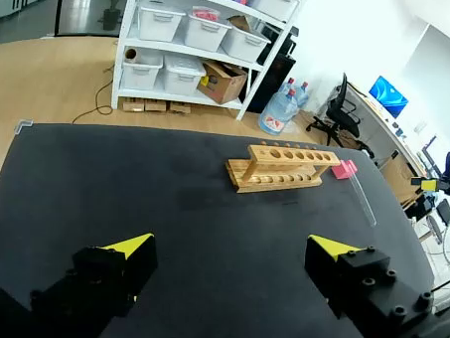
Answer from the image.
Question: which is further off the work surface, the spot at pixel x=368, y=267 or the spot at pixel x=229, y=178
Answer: spot at pixel x=368, y=267

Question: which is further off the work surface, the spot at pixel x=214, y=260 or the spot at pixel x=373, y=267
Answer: spot at pixel x=373, y=267

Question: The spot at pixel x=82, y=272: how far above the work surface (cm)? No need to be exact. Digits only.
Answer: 18

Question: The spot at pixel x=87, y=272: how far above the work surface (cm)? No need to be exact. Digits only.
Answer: 18

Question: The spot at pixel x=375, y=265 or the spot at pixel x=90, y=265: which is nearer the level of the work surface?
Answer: spot at pixel x=90, y=265

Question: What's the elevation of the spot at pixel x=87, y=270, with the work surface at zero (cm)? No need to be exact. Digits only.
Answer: 18

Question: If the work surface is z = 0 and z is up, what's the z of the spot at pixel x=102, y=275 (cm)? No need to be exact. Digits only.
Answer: 18

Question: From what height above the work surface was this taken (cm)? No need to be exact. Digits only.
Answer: 27

